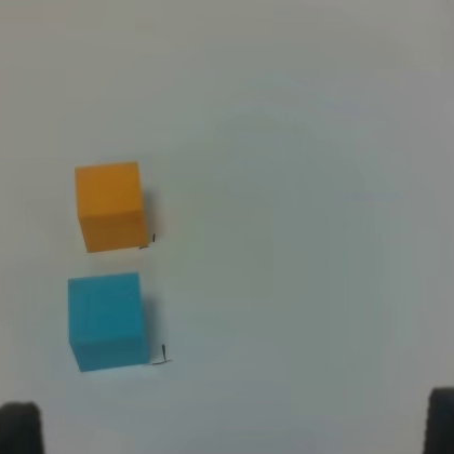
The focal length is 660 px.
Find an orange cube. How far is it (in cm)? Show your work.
Pixel: (108, 207)
Opposite edges: (106, 164), (115, 248)
Size in pixels = √((115 − 106)² + (248 − 164)²) = 84 px
True size ≈ 5.4 cm
Depth = focal length × true size ÷ size in pixels = 660 × 5.4 ÷ 84 = 42.4 cm
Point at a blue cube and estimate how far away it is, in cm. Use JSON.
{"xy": [106, 320], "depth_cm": 35.9}
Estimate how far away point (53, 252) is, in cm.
43.3
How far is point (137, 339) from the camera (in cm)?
36.0
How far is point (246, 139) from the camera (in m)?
0.491
